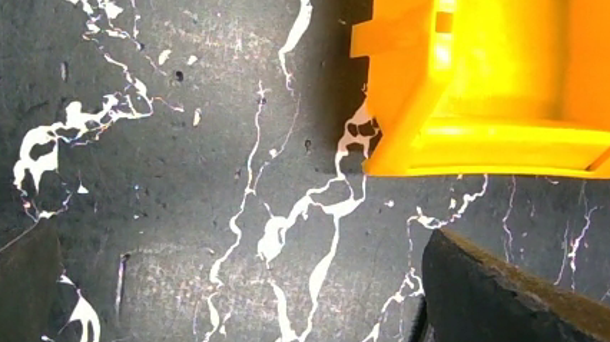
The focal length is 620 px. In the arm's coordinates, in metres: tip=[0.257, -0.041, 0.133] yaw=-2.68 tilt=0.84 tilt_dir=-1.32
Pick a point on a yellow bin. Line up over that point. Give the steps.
Yellow bin: pixel (557, 60)
Spot straight below the gripper: (177, 187)
Error right in the picture ~ 0.179 m
Error up in the picture ~ 0.057 m
Picture right, in the arm's axes = (cos(yaw), sin(yaw)) = (cos(-2.68), sin(-2.68)) = (-0.895, -0.445)
Picture up, in the arm's axes = (-sin(yaw), cos(yaw)) = (0.445, -0.895)
Move = error right * picture right + error up * picture up = 0.179 * (-0.895, -0.445) + 0.057 * (0.445, -0.895) = (-0.135, -0.131) m
New position = tip + move = (0.257, -0.041) + (-0.135, -0.131) = (0.122, -0.172) m
Length of the move = sqrt((-0.135)**2 + (-0.131)**2) = 0.188 m
Already lined up (within 0.02 m)? 0.188 >= 0.02, so no
